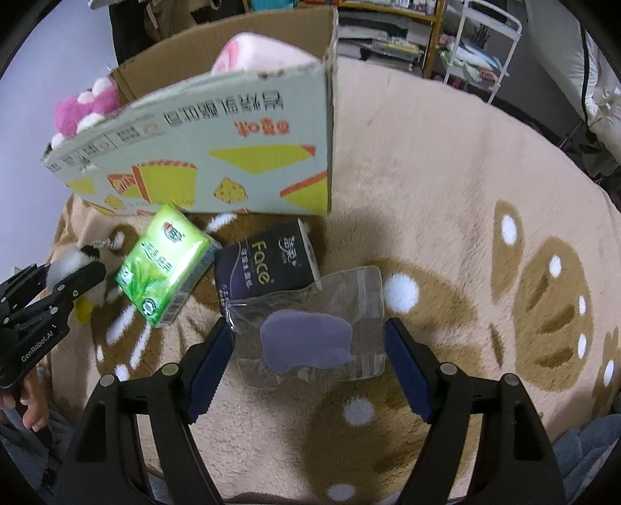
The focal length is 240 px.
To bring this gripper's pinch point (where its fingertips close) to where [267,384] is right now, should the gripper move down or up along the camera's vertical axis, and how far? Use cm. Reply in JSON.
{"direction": "down", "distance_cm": 3.0}

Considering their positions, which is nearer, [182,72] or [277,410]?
[277,410]

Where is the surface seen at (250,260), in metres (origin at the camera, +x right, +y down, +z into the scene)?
(-0.035, 0.002, 0.142)

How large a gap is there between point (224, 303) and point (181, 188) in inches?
3.25

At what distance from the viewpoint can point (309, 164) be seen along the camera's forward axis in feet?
0.383

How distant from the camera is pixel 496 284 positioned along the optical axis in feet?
0.473

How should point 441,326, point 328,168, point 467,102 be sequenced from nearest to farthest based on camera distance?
point 328,168, point 441,326, point 467,102

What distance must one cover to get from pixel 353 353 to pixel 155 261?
5.33 inches

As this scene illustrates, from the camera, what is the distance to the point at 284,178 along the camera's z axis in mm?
129

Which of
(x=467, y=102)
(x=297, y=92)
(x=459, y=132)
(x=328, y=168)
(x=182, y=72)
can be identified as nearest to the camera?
(x=297, y=92)

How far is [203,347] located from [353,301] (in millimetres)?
70

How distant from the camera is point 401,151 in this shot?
0.187 metres

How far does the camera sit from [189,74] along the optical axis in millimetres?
169

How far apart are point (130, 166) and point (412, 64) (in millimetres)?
1003

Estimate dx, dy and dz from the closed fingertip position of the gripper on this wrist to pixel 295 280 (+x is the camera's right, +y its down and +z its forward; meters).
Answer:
(-0.009, -0.024, 0.004)

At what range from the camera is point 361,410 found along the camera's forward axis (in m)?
0.130

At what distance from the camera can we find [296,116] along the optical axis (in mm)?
87

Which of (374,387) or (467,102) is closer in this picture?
(374,387)

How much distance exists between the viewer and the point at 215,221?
179 millimetres

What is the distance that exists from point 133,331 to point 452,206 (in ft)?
0.942

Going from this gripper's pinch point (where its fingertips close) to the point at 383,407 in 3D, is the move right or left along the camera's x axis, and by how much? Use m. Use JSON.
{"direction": "right", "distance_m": 0.047}

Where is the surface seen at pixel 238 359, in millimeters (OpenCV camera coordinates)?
(-37, 53, 114)

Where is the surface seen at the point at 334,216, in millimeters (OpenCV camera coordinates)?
(18, -30, 170)

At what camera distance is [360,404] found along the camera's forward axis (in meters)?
0.131

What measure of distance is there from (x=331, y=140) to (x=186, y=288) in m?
0.132

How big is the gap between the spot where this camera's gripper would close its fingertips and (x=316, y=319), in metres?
0.029

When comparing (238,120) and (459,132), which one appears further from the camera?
(459,132)
